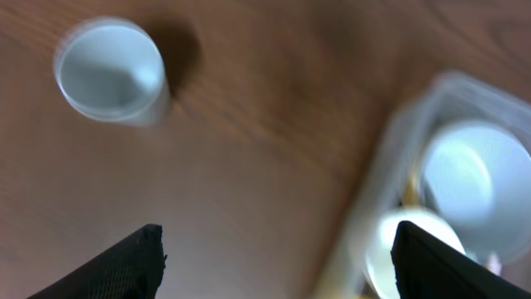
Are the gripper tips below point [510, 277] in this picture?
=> no
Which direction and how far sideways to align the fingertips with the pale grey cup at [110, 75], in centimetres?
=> 15.2 centimetres to the left
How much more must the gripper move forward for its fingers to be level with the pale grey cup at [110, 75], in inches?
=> 8.3 inches
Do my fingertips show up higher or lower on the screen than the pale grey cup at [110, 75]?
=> lower
